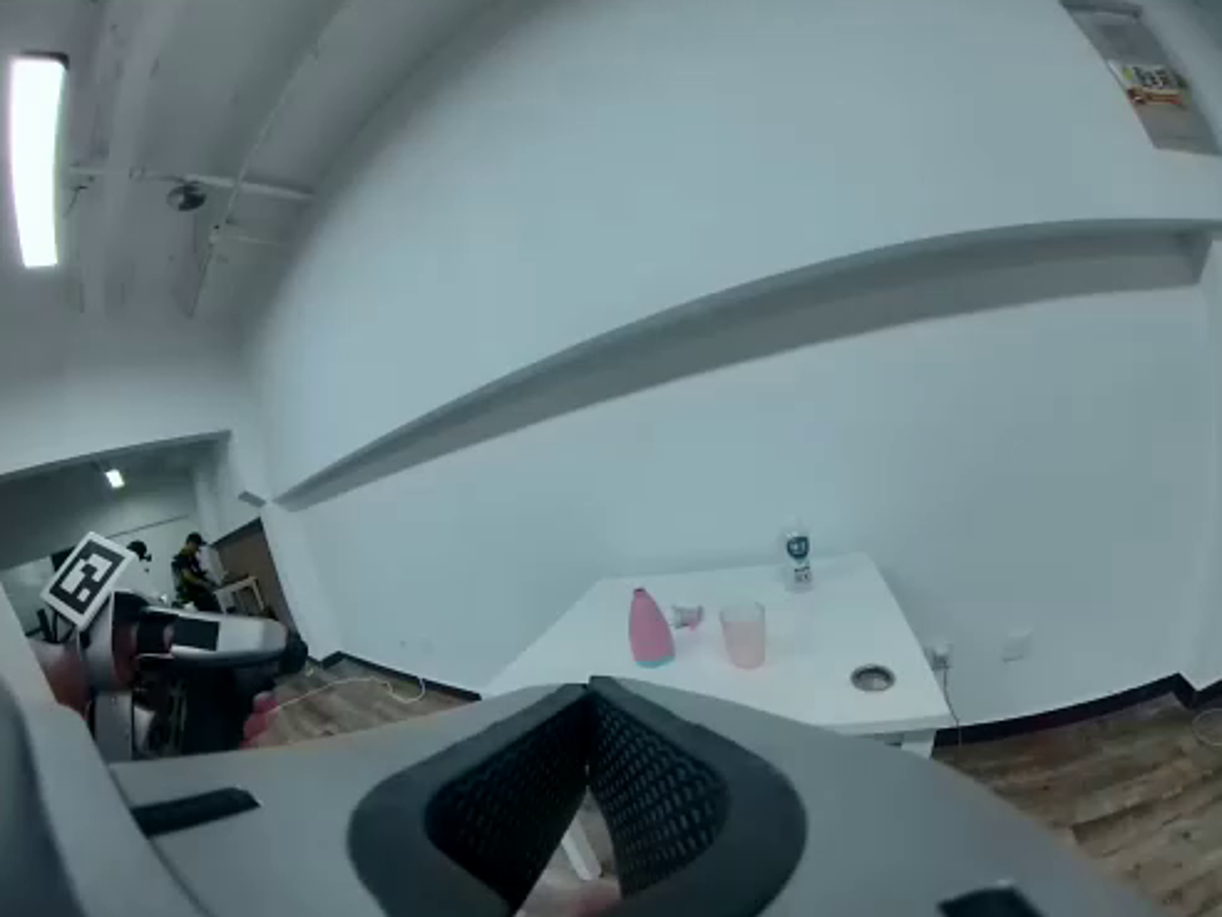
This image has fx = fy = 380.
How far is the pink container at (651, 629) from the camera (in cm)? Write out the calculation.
Physical size ~ 14.9 cm
Edges: (642, 586), (655, 665)
Size in pixels = sqrt((655 - 642)**2 + (665 - 586)**2) = 80 px
Depth = focal length * physical size / size in pixels = 380 * 14.9 / 80 = 70.8 cm
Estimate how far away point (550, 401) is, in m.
1.246
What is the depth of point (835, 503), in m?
0.878
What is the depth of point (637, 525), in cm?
117.7
